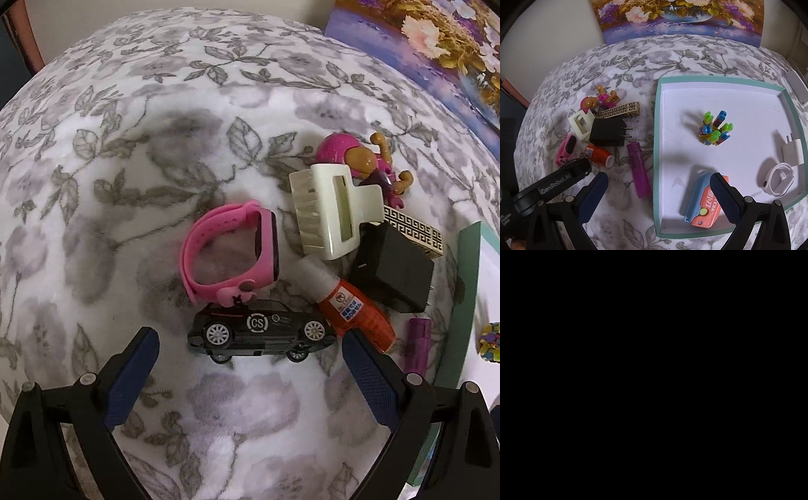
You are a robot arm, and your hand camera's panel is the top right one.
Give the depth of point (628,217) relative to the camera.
About 14 centimeters.
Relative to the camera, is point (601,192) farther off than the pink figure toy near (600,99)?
No.
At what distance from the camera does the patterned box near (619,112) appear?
About 20 centimeters.
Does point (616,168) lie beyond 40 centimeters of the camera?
No.
